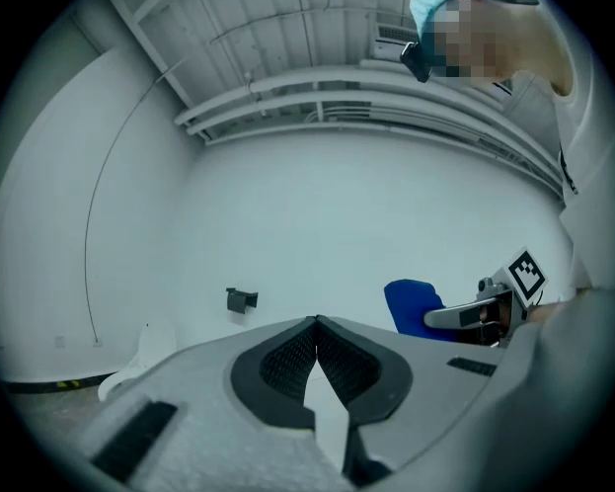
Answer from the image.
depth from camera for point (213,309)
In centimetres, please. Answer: 91.6 cm.
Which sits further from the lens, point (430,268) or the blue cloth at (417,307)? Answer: Point (430,268).
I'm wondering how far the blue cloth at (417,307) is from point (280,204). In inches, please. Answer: 39.3 in.
